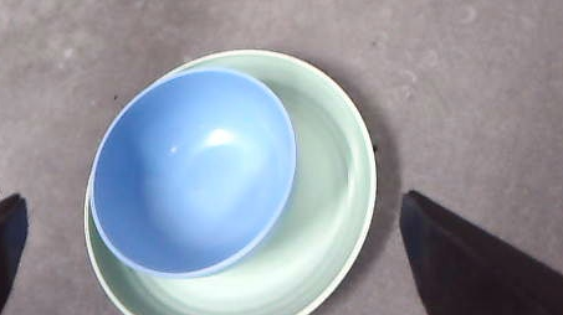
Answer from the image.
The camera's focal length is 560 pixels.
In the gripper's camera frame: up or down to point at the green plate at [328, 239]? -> down
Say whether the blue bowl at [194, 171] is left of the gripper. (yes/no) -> yes
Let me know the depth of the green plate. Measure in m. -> roughly 0.343 meters
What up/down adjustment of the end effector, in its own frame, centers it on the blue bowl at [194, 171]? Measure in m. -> down: 0.136 meters
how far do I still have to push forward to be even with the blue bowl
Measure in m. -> roughly 0.243 meters
